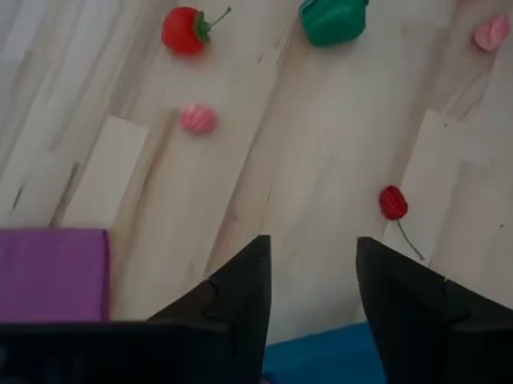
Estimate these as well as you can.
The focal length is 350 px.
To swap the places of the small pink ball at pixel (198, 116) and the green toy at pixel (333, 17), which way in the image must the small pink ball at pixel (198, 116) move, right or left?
Right.
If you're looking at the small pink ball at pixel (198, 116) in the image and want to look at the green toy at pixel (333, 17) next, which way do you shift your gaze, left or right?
Right.
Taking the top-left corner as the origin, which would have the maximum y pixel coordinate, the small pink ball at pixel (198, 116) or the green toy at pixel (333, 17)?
The small pink ball.
